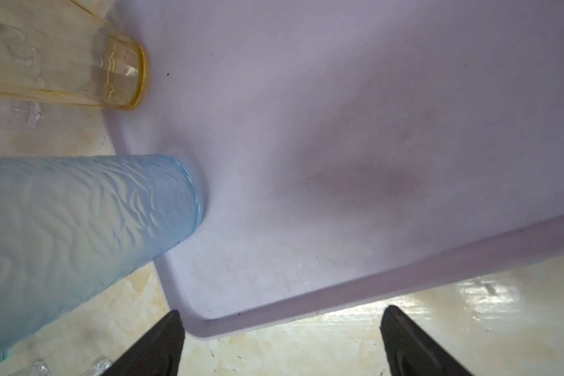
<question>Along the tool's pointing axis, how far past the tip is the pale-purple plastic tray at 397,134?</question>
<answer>About 2.3 in, forward only.</answer>
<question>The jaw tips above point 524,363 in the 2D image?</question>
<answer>Yes.</answer>
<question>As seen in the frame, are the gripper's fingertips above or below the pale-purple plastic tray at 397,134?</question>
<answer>The gripper's fingertips appear below the pale-purple plastic tray at 397,134 in the frame.</answer>
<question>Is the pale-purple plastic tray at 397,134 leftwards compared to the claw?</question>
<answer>no</answer>
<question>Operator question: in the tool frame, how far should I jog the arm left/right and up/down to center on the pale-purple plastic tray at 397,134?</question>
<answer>The gripper should go 2.5 in to the right and 2.3 in up.</answer>
